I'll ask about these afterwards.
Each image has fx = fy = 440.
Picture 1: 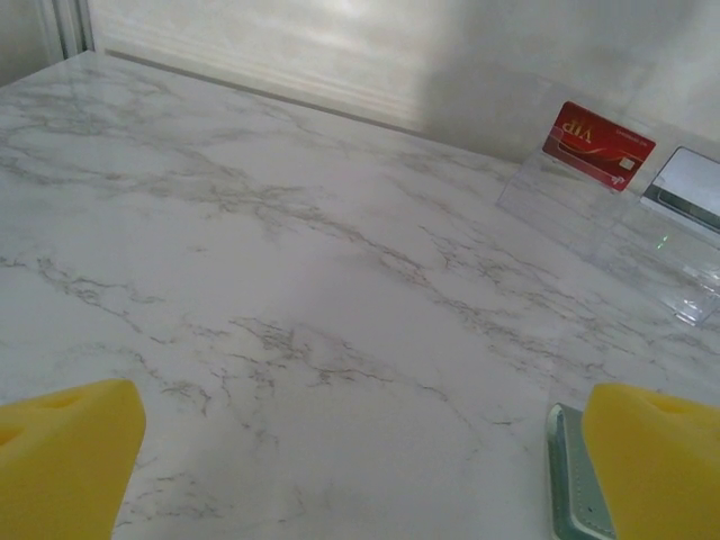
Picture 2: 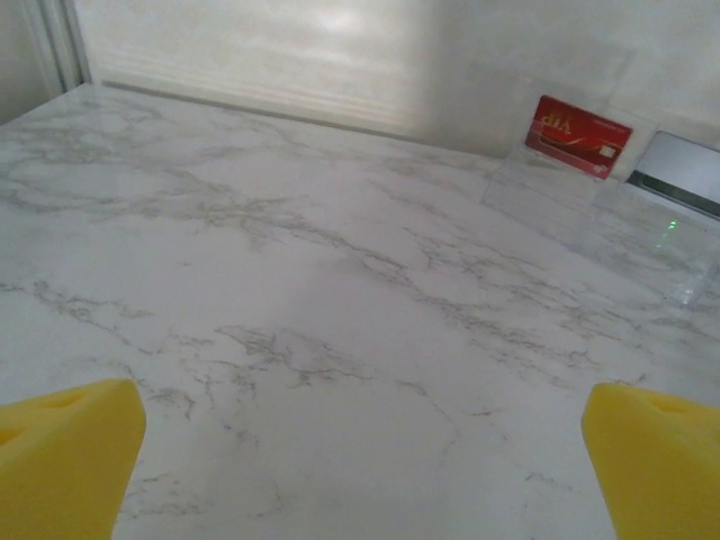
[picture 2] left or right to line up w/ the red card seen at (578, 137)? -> right
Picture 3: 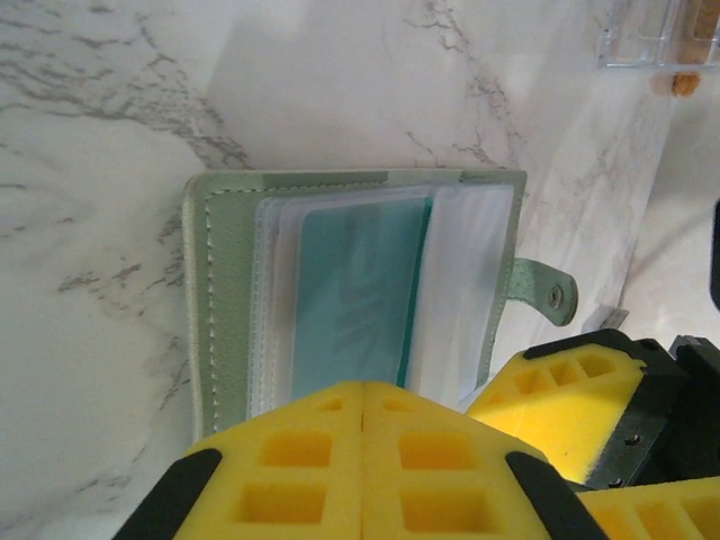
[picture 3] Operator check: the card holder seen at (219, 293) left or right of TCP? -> left
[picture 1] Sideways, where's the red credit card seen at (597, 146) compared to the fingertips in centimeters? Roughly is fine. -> right by 21
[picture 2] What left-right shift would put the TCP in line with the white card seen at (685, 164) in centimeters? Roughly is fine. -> right by 27
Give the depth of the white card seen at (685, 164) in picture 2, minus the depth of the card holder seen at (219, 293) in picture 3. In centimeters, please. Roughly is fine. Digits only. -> 29
